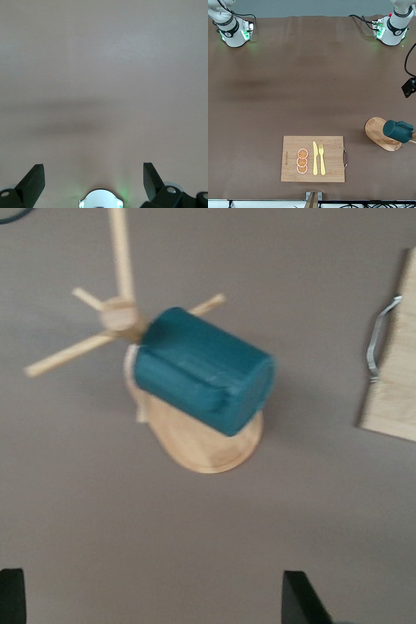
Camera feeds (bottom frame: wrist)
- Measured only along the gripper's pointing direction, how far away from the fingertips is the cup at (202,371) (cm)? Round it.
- 18 centimeters from the fingertips.
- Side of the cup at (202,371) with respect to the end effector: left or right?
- Should be right.
